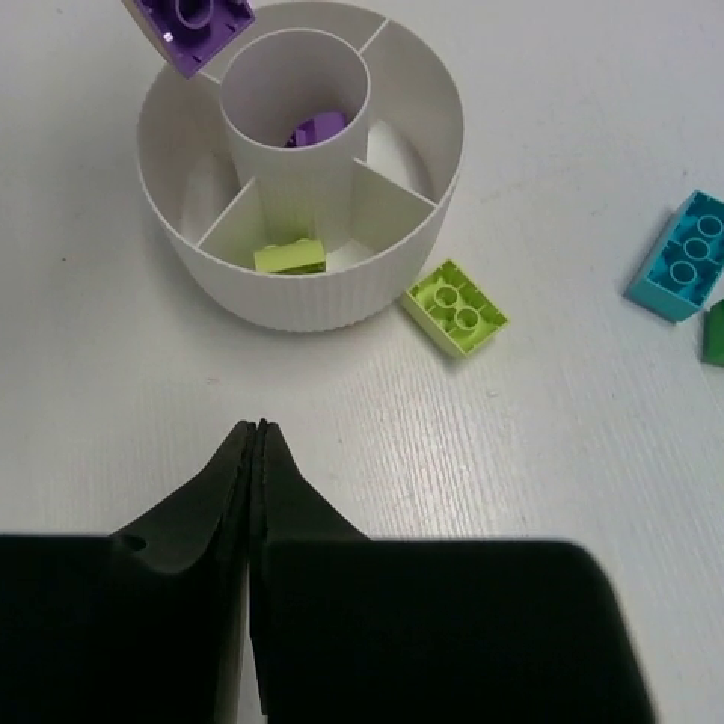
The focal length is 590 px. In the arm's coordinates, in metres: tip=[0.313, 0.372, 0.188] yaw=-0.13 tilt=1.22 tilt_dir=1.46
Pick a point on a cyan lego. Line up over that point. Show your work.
Cyan lego: at (682, 270)
Spot straight below the gripper: (289, 508)
Gap right in the picture ≈ 0.210 m
Gap up in the picture ≈ 0.119 m
Picture right, in the arm's axes = (cos(yaw), sin(yaw)) = (cos(-0.13), sin(-0.13)) = (0.992, -0.130)
Picture up, in the arm's axes = (-sin(yaw), cos(yaw)) = (0.130, 0.992)
Move = gap right × picture right + gap up × picture up = 0.210 × (0.992, -0.130) + 0.119 × (0.130, 0.992) = (0.224, 0.091) m
Goal = tip + move = (0.313, 0.372) + (0.224, 0.091) = (0.537, 0.463) m
Length of the move = √(0.224² + 0.091²) = 0.242 m
Lined up before the move (within 0.02 m)? 0.242 ≥ 0.02, so no
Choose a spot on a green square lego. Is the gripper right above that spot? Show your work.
Green square lego: at (448, 305)
Spot straight below the gripper: (289, 508)
Gap right in the picture ≈ 0.086 m
Gap up in the picture ≈ 0.102 m
Picture right, in the arm's axes = (cos(yaw), sin(yaw)) = (cos(-0.13), sin(-0.13)) = (0.992, -0.130)
Picture up, in the arm's axes = (-sin(yaw), cos(yaw)) = (0.130, 0.992)
Move = gap right × picture right + gap up × picture up = 0.086 × (0.992, -0.130) + 0.102 × (0.130, 0.992) = (0.099, 0.090) m
Goal = tip + move = (0.313, 0.372) + (0.099, 0.090) = (0.412, 0.462) m
Length of the move = √(0.099² + 0.090²) = 0.134 m
Lined up (within 0.02 m)? 0.134 ≥ 0.02, so no
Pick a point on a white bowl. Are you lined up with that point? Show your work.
White bowl: at (370, 189)
Spot straight below the gripper: (289, 508)
Gap right in the picture ≈ 0.040 m
Gap up in the picture ≈ 0.131 m
Picture right, in the arm's axes = (cos(yaw), sin(yaw)) = (cos(-0.13), sin(-0.13)) = (0.992, -0.130)
Picture up, in the arm's axes = (-sin(yaw), cos(yaw)) = (0.130, 0.992)
Move = gap right × picture right + gap up × picture up = 0.040 × (0.992, -0.130) + 0.131 × (0.130, 0.992) = (0.057, 0.125) m
Goal = tip + move = (0.313, 0.372) + (0.057, 0.125) = (0.370, 0.497) m
Length of the move = √(0.057² + 0.125²) = 0.137 m
Lined up (within 0.02 m)? 0.137 ≥ 0.02, so no
